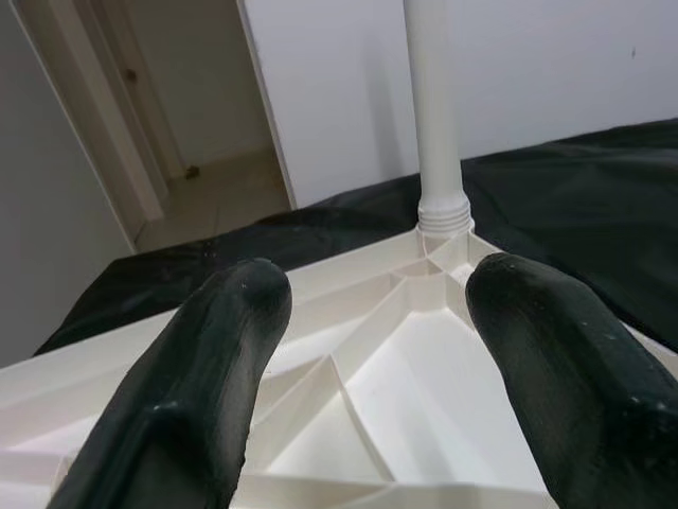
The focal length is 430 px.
What is the distance between the camera and pixel x=566, y=217? 41.1 cm
Give me the range from the camera to pixel x=319, y=124. 52.1 cm
Depth of pixel x=520, y=213 from the viewer? 43.0 cm
